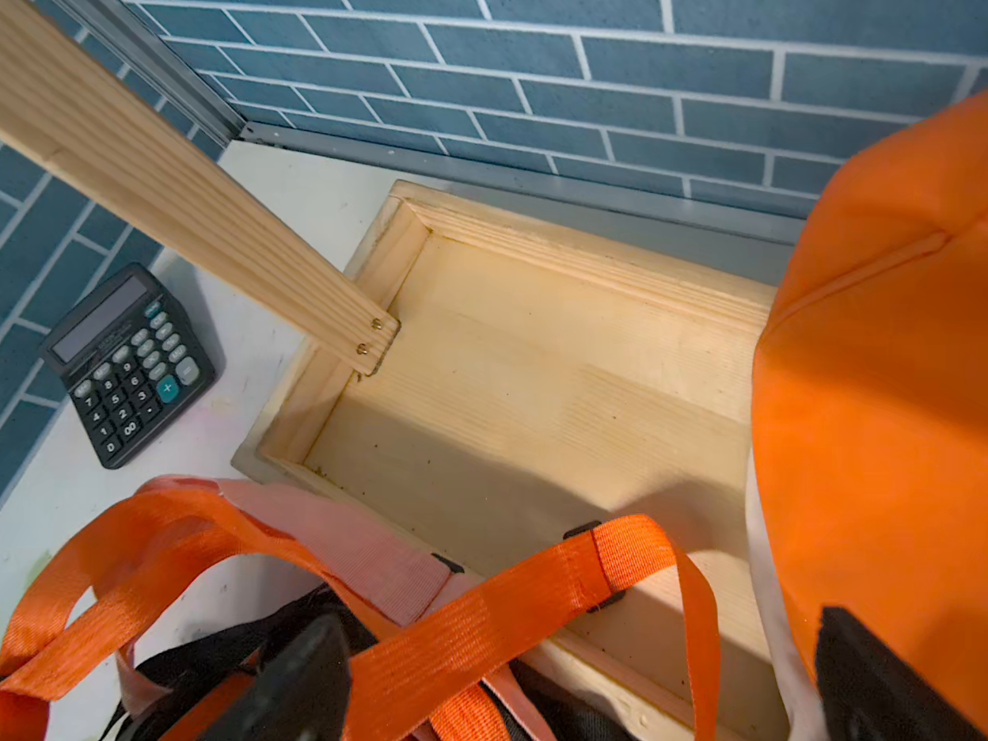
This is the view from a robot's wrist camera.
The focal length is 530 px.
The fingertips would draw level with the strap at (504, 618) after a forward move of 119mm.
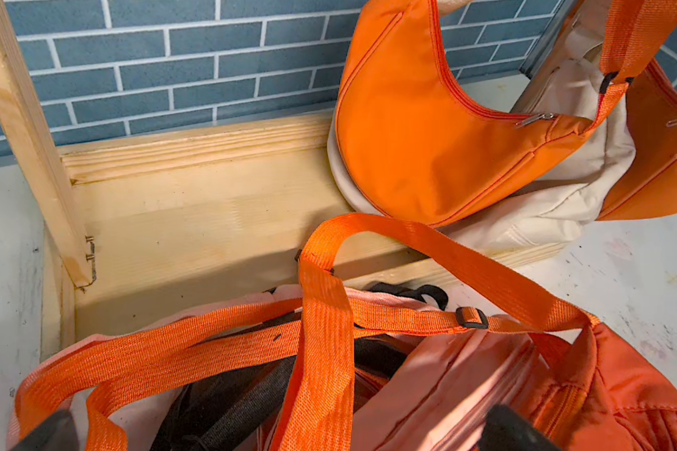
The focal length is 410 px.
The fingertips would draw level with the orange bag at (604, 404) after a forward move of 94mm.
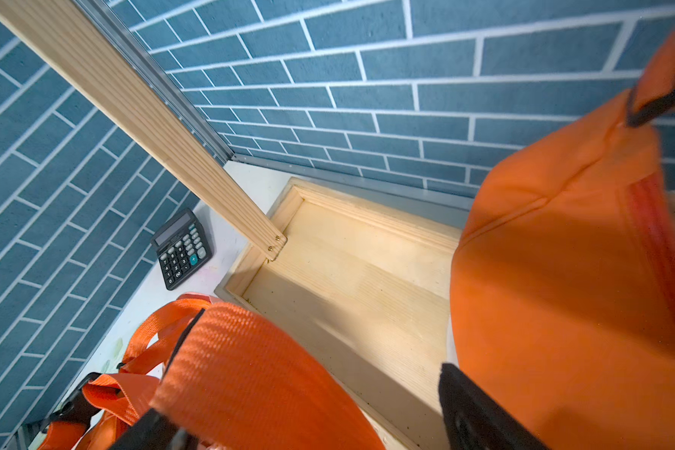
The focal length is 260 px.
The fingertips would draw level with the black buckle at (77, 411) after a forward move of 106mm.
